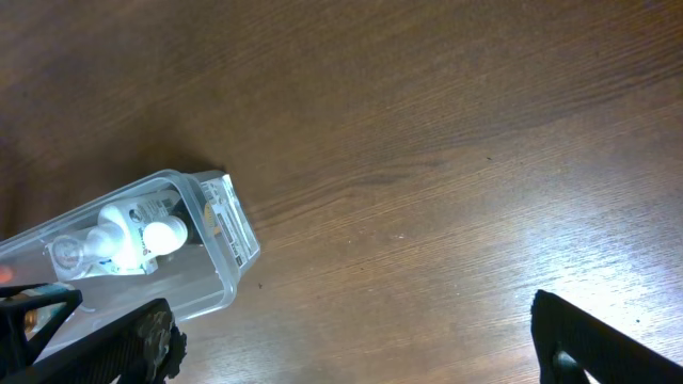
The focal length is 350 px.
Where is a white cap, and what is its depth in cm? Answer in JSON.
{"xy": [164, 235], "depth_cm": 28.6}
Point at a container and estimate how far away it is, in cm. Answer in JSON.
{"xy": [195, 277], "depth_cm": 42.7}
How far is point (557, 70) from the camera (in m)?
0.317
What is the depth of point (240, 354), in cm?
43.9
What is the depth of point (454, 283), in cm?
37.3
